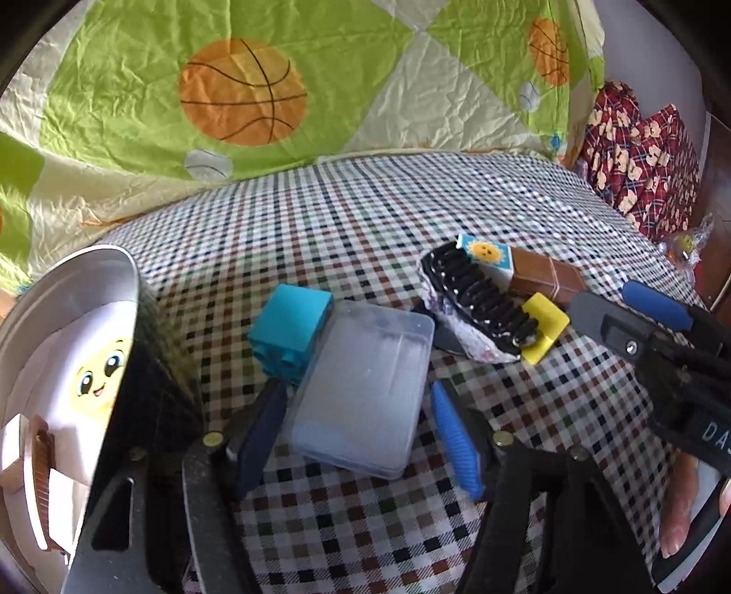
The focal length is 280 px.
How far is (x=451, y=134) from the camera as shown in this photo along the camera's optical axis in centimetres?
36.9

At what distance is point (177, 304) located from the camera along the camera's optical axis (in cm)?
18.5

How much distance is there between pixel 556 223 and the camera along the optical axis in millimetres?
260

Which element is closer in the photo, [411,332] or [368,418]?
[368,418]

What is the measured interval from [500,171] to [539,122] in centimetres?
20.7

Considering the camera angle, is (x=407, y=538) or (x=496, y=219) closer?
(x=407, y=538)

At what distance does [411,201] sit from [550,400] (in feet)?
0.755

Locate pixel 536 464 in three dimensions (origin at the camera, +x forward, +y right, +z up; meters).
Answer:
(0.061, 0.053, -0.045)

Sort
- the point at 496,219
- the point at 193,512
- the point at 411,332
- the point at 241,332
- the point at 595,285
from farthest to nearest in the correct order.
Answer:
the point at 496,219
the point at 595,285
the point at 241,332
the point at 411,332
the point at 193,512

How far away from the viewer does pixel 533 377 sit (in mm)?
136

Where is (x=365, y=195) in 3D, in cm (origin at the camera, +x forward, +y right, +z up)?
(28.6, 0.8, 12.8)

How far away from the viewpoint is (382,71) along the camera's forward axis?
0.267 meters

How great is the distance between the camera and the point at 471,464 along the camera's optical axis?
0.225 feet

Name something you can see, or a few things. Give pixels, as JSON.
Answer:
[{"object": "tin", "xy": [68, 292]}]

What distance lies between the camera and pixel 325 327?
134mm

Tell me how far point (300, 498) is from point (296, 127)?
0.379m

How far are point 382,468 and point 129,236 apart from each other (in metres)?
0.398

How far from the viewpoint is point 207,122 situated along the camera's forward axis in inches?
9.59
